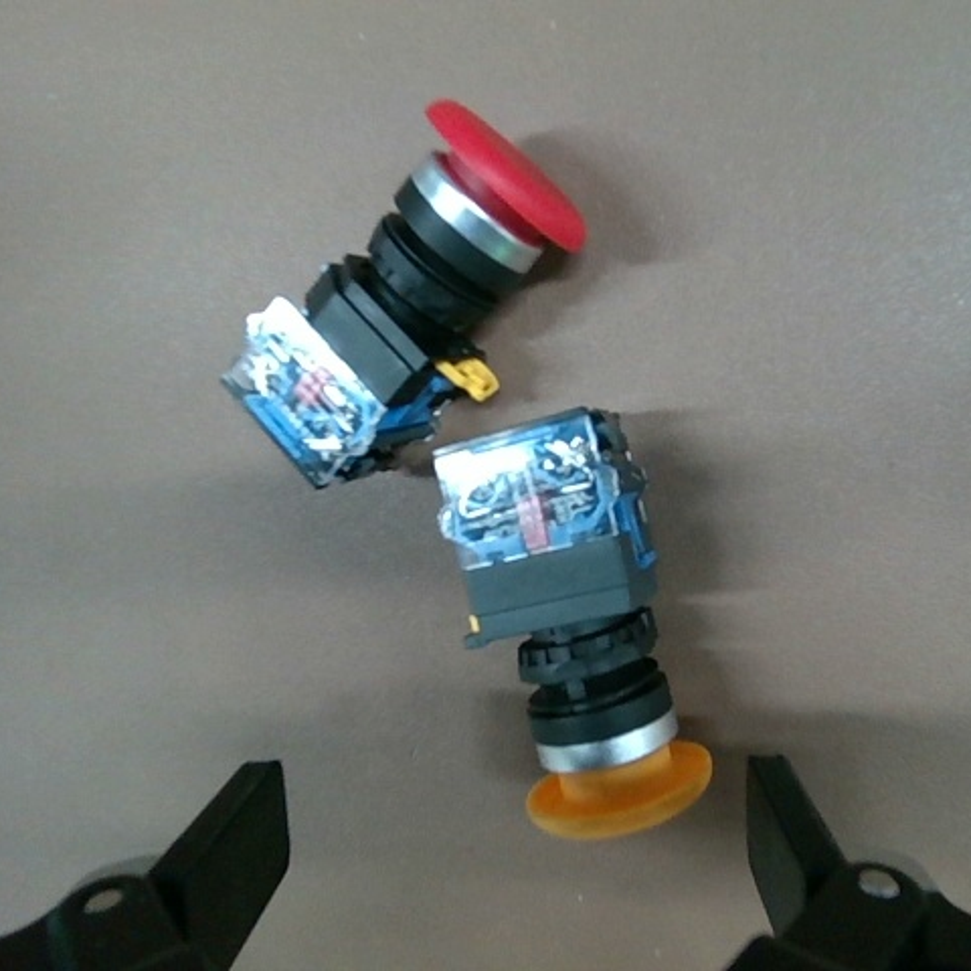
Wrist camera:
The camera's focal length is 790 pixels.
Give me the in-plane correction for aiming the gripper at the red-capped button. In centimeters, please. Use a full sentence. Aiming the tool tip at the red-capped button without moving forward requires 0.1 cm to the left and 11.6 cm up.
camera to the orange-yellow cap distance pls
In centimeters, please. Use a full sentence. The orange-yellow cap is at a depth of 15.0 cm.
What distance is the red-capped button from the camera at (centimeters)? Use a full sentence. The estimated depth of the red-capped button from the camera is 13.8 cm.
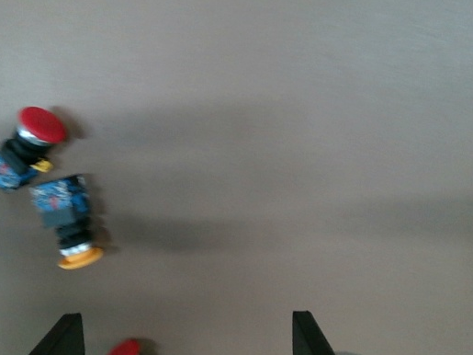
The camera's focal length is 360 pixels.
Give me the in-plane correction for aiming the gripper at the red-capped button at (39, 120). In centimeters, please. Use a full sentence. Aiming the tool tip at the red-capped button at (39, 120) without moving forward requires 13.0 cm to the left and 10.0 cm up.
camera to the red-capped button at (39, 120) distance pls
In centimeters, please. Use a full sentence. The red-capped button at (39, 120) is at a depth of 29.1 cm.
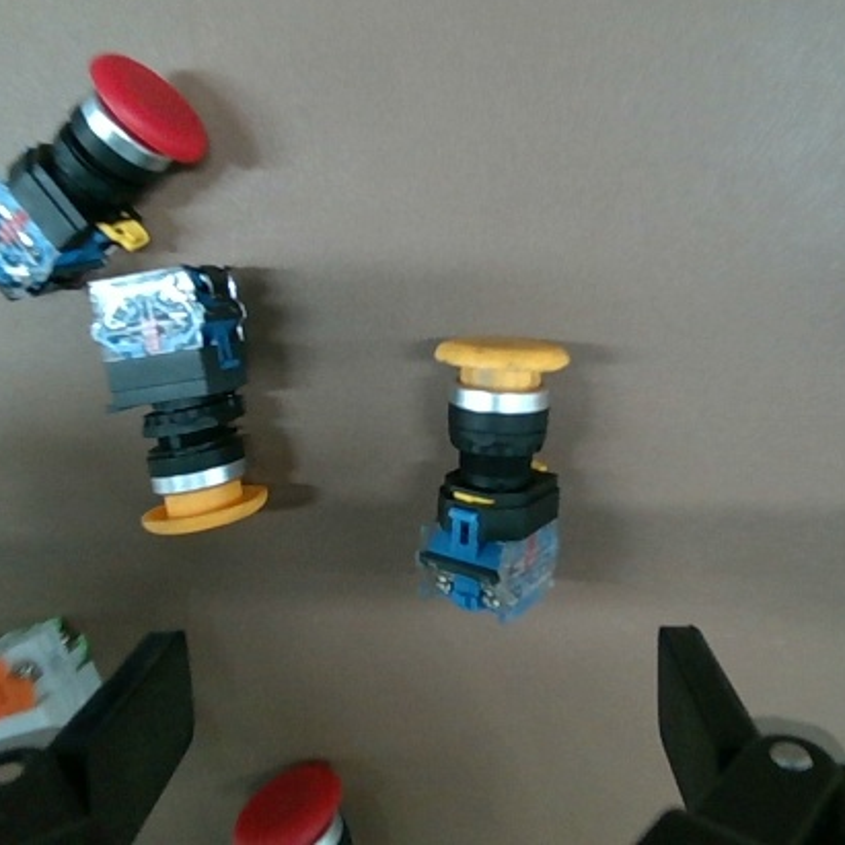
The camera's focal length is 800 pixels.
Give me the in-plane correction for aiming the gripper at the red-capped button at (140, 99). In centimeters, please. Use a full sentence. Aiming the tool tip at the red-capped button at (140, 99) without moving forward requires 8.4 cm to the left and 12.4 cm up.
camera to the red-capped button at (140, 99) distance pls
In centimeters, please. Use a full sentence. The red-capped button at (140, 99) is at a depth of 22.4 cm.
